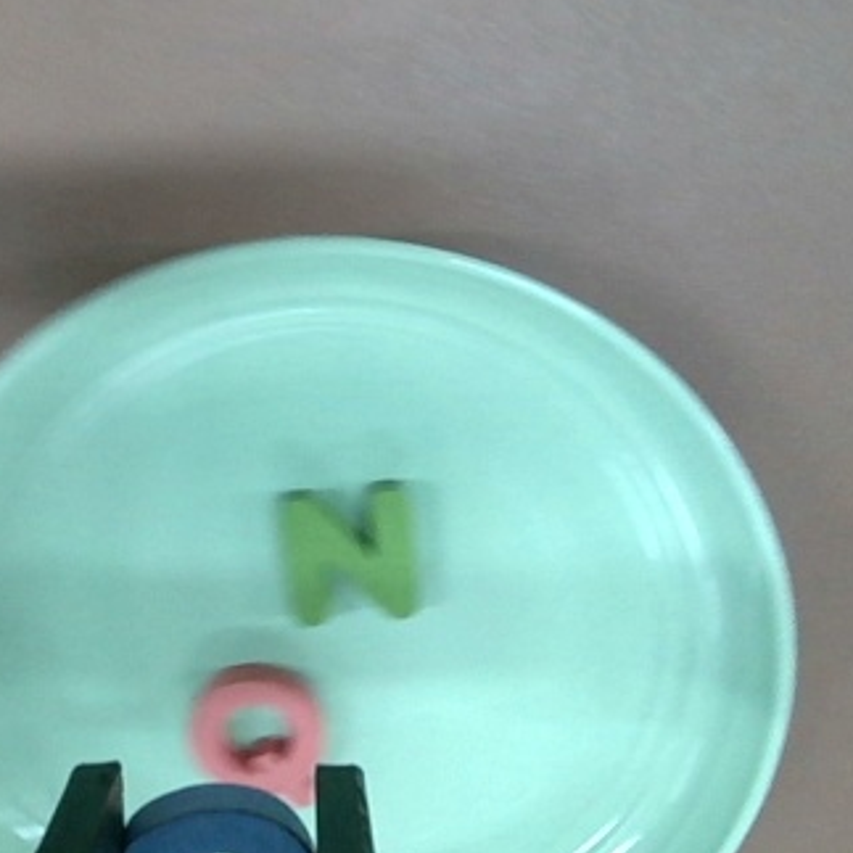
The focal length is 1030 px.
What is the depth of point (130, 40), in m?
0.211
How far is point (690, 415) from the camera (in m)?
0.207
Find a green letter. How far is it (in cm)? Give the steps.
Location: (326, 550)
Endpoints: (287, 561), (413, 547)
Size in pixels = √((413 − 287)² + (561 − 547)²) = 127 px
True size ≈ 2.8 cm
Distance from the camera = focal length × true size ÷ size in pixels = 1030 × 2.8 ÷ 127 = 22.7 cm
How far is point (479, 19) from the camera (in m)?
0.206
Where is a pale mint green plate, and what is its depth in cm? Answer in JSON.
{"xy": [569, 732], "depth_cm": 24.2}
